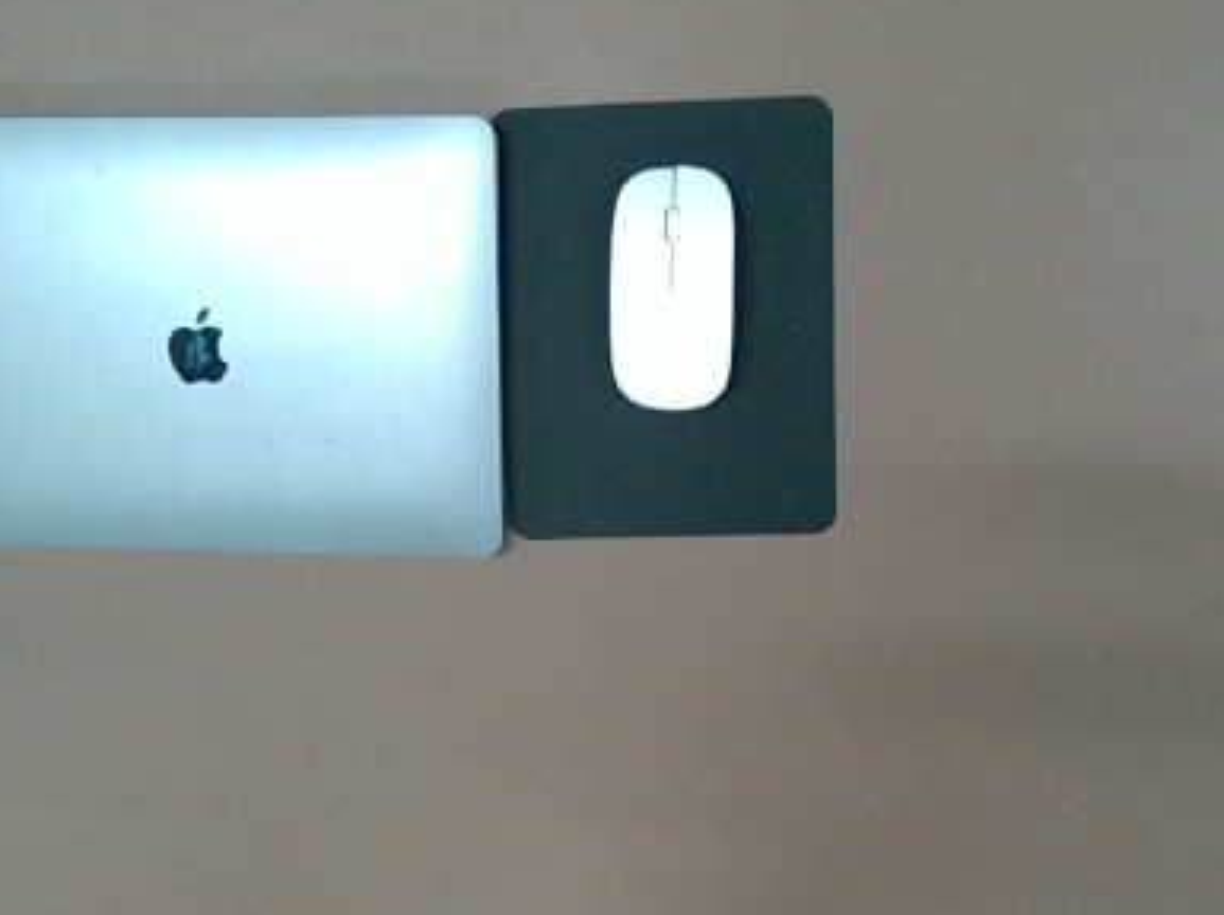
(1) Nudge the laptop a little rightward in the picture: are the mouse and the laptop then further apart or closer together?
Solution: closer together
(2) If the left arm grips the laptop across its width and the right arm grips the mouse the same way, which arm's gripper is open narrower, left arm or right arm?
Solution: right arm
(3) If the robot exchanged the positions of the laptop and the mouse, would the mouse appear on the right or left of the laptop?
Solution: left
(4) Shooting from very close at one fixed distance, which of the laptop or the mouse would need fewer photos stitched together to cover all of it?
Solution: the mouse
